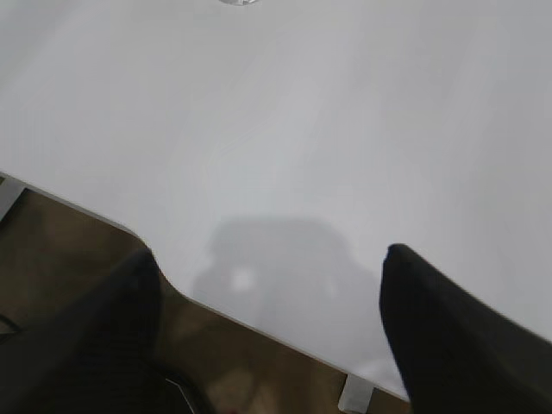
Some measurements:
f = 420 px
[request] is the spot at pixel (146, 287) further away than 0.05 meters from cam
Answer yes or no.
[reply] Yes
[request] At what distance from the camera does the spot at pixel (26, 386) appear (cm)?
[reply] It's about 6.2 centimeters away.
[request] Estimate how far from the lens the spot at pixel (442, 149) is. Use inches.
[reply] Looks like 12.4 inches.
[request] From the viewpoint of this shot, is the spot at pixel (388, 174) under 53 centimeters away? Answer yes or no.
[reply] Yes
